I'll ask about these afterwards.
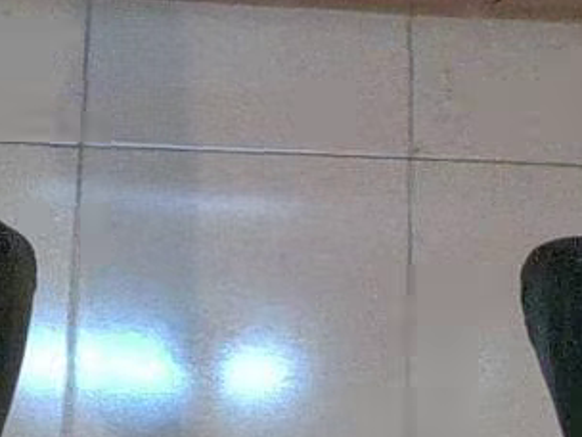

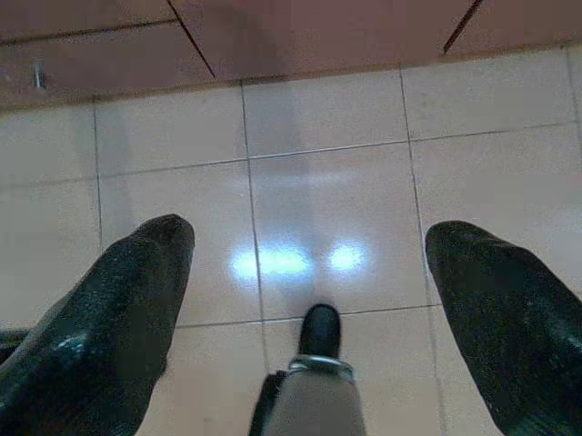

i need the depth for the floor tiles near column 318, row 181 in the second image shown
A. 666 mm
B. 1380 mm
A. 666 mm
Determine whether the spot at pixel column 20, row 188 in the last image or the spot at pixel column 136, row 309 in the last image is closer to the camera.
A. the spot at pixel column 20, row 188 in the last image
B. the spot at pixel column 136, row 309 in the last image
B. the spot at pixel column 136, row 309 in the last image
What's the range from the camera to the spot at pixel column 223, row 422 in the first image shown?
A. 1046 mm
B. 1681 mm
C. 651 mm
C. 651 mm
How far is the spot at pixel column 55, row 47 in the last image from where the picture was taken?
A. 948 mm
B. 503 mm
B. 503 mm
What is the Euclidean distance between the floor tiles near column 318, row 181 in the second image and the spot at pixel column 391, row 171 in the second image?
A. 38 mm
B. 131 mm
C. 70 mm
B. 131 mm
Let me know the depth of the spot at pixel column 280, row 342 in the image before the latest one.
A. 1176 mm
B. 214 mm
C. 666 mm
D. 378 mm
C. 666 mm
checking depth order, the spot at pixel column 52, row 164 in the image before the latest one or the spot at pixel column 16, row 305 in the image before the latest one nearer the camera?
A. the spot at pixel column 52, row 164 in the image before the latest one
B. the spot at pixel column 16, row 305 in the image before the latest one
B. the spot at pixel column 16, row 305 in the image before the latest one
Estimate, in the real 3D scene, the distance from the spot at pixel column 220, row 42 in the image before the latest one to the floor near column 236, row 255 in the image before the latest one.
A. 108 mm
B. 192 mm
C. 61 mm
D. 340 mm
B. 192 mm
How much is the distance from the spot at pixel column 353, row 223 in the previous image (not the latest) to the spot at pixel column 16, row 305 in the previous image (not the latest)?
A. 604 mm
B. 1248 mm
A. 604 mm
